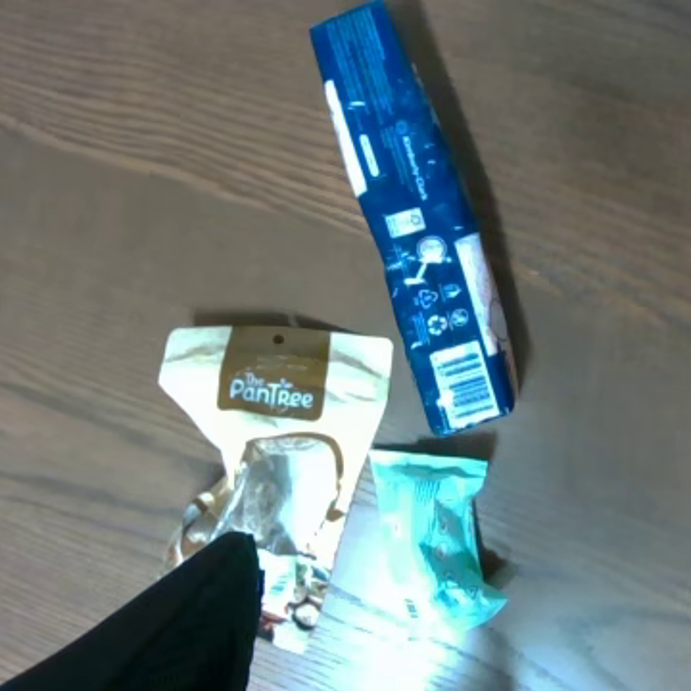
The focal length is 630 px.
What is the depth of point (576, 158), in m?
0.44
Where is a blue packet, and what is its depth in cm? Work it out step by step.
Position in the image: (411, 194)
Opposite edges: (372, 230), (467, 199)
Size in pixels = sqrt((467 - 372)**2 + (230 - 199)**2) = 100 px
Physical size ~ 6.1 cm
Distance = focal length * physical size / size in pixels = 630 * 6.1 / 100 = 38.4 cm
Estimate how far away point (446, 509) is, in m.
0.41
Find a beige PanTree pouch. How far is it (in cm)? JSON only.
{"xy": [279, 390], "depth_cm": 41.6}
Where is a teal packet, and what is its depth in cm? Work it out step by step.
Position in the image: (428, 486)
Opposite edges: (427, 455), (451, 628)
Size in pixels = sqrt((451 - 427)**2 + (628 - 455)**2) = 175 px
Physical size ~ 11.3 cm
Distance = focal length * physical size / size in pixels = 630 * 11.3 / 175 = 40.7 cm
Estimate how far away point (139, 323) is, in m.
0.47
